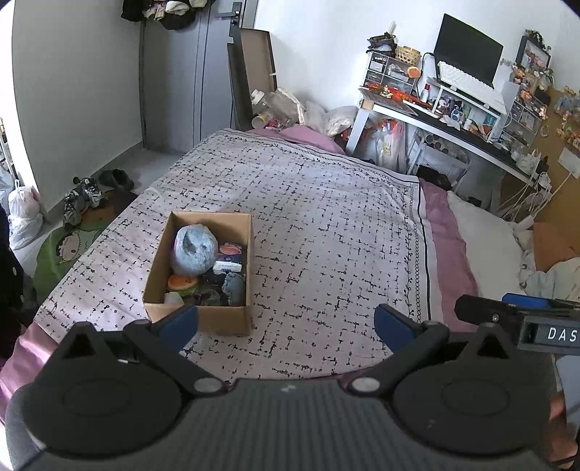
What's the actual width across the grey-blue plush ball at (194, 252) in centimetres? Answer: ~7.5 cm
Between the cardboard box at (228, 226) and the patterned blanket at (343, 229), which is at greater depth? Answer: The patterned blanket
